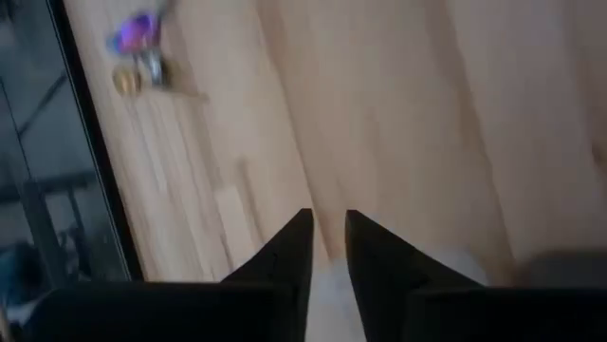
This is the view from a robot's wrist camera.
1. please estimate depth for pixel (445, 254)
8.2 in.
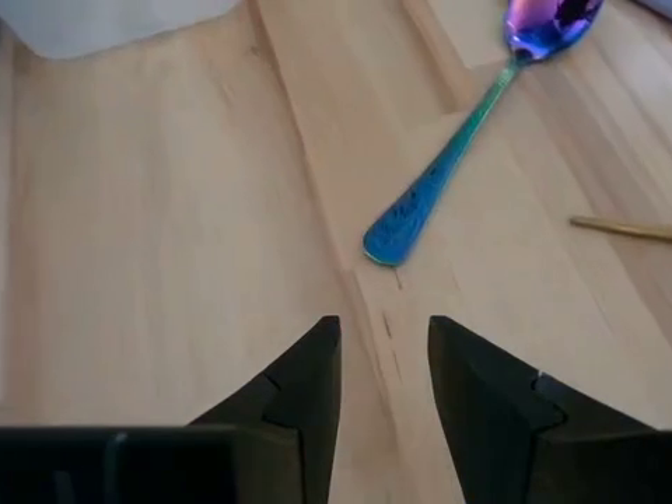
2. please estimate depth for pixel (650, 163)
8.1 in.
